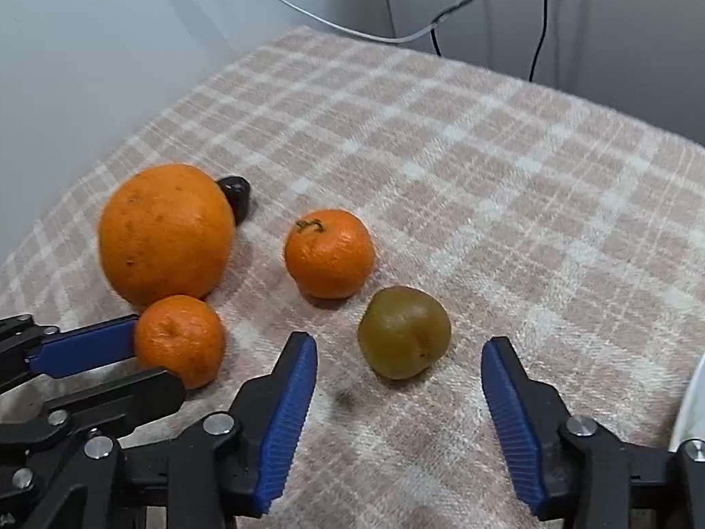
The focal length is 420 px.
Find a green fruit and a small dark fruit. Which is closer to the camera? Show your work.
Green fruit: at (404, 332), depth ≈ 13.5 cm
Small dark fruit: at (239, 192), depth ≈ 21.3 cm
Compare the depths: 13.5 < 21.3
Closer to the camera: green fruit
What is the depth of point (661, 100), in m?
0.335
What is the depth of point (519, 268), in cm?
17.1
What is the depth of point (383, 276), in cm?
18.0
